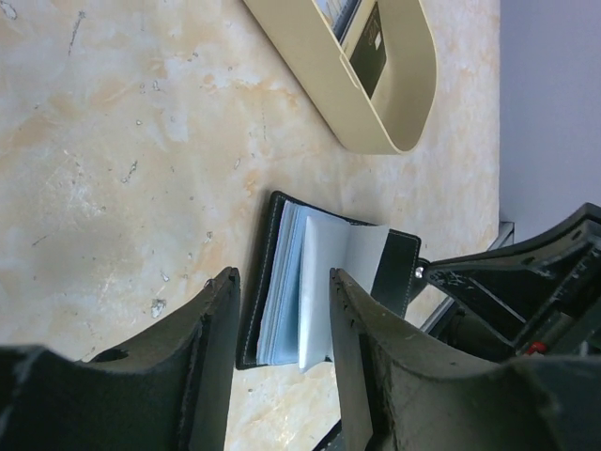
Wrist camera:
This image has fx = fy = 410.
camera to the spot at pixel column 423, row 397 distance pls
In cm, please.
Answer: 4.9 cm
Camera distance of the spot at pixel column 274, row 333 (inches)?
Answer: 9.3 in
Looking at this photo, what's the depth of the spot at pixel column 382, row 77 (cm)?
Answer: 31.9 cm
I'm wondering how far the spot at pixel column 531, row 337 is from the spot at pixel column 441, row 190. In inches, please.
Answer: 8.4 in
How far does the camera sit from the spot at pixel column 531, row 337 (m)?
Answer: 0.274 m
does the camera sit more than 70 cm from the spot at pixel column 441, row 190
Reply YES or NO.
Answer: NO
